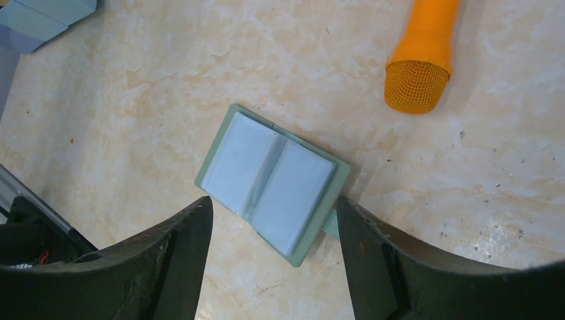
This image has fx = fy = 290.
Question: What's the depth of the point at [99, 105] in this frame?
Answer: Depth: 43.0 centimetres.

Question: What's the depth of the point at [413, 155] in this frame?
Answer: Depth: 24.7 centimetres.

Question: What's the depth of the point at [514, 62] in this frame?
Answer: Depth: 22.2 centimetres.

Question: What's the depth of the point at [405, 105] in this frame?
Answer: Depth: 22.3 centimetres.

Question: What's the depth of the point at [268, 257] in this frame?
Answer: Depth: 29.7 centimetres.

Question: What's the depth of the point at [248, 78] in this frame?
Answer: Depth: 32.2 centimetres.

